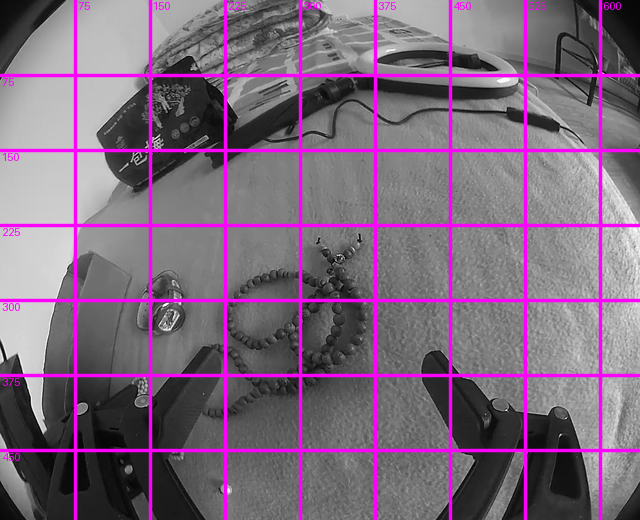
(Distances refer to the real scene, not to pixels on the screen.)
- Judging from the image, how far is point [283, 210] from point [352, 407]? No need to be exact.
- Approx. 6 inches.
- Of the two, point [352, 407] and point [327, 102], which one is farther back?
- Point [327, 102].
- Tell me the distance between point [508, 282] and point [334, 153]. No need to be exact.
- Approx. 7 inches.
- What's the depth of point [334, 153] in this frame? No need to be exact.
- Approx. 9 inches.
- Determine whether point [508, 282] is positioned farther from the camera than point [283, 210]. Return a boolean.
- False
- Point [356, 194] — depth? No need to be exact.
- Approx. 8 inches.
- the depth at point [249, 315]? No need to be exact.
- Approx. 7 inches.
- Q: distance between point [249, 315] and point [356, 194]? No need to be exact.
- Approx. 5 inches.
